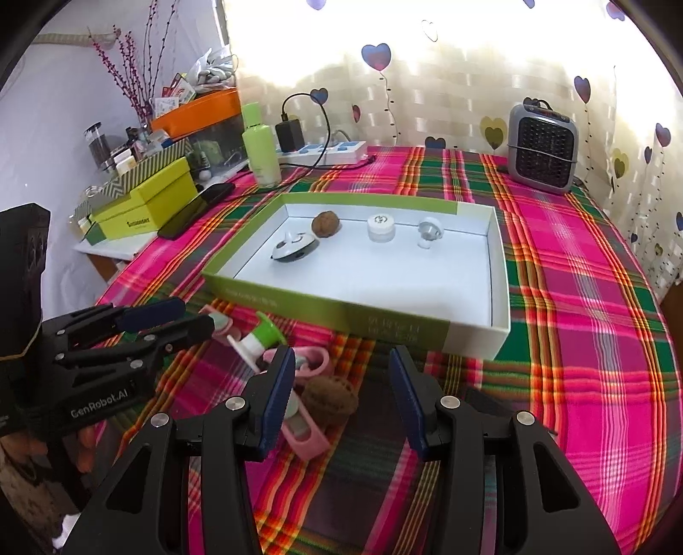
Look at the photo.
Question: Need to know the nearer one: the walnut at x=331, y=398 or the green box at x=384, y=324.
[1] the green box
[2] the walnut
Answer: [2] the walnut

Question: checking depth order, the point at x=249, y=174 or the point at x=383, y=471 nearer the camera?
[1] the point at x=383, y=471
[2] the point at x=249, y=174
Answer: [1] the point at x=383, y=471

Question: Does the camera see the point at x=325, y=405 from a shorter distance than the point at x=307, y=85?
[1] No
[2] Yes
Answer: [2] Yes

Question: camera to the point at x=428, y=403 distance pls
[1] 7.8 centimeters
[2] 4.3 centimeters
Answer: [1] 7.8 centimeters

